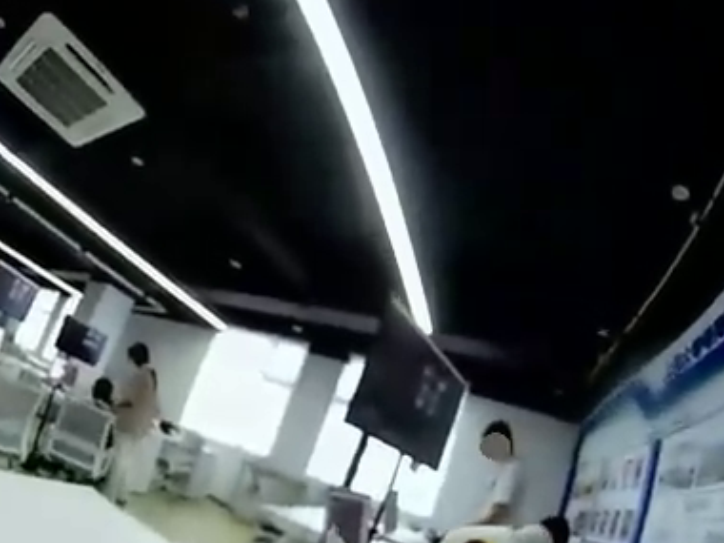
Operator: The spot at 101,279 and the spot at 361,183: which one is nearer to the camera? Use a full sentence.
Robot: Checking the spot at 101,279 against the spot at 361,183, the one with less depth is the spot at 361,183.
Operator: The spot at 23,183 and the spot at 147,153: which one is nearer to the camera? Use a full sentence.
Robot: Checking the spot at 23,183 against the spot at 147,153, the one with less depth is the spot at 147,153.
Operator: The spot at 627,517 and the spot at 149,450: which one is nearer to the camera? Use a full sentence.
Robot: Checking the spot at 627,517 against the spot at 149,450, the one with less depth is the spot at 627,517.
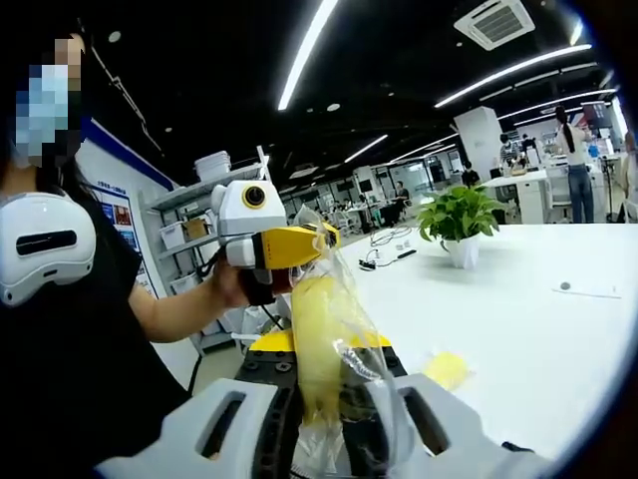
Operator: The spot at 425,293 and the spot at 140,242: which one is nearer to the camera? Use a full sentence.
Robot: Checking the spot at 425,293 against the spot at 140,242, the one with less depth is the spot at 425,293.
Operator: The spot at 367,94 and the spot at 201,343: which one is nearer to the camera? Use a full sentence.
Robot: Checking the spot at 367,94 against the spot at 201,343, the one with less depth is the spot at 201,343.
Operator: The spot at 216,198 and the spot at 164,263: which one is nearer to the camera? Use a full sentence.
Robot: Checking the spot at 216,198 against the spot at 164,263, the one with less depth is the spot at 216,198.
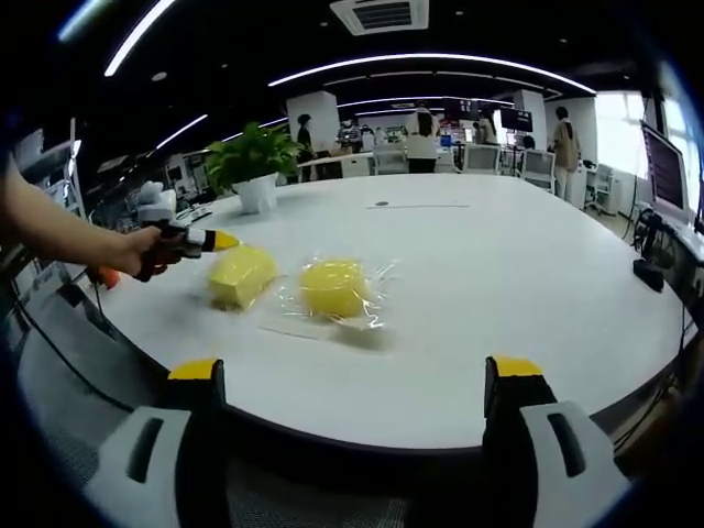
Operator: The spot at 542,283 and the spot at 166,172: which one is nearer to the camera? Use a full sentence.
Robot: Checking the spot at 542,283 against the spot at 166,172, the one with less depth is the spot at 542,283.
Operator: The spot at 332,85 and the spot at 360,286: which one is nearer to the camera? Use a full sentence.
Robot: Checking the spot at 332,85 against the spot at 360,286, the one with less depth is the spot at 360,286.
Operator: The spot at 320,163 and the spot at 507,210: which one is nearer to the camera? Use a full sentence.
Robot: Checking the spot at 320,163 against the spot at 507,210, the one with less depth is the spot at 507,210.
